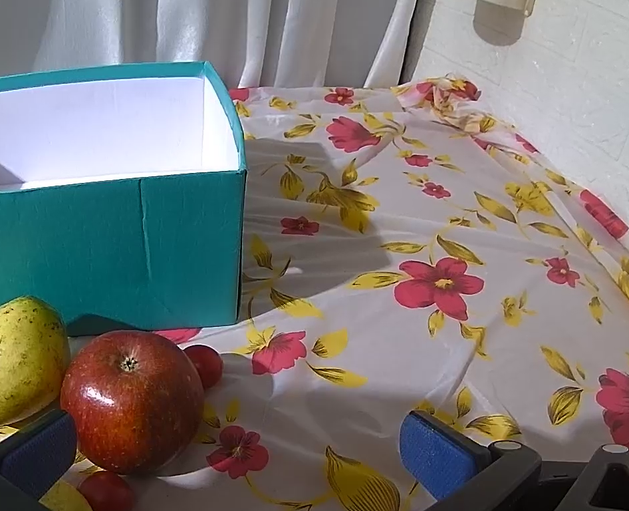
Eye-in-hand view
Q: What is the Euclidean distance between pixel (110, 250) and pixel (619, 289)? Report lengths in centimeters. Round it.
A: About 44 cm
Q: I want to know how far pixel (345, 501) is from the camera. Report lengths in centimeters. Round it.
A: About 23 cm
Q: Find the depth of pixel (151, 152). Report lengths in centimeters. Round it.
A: About 43 cm
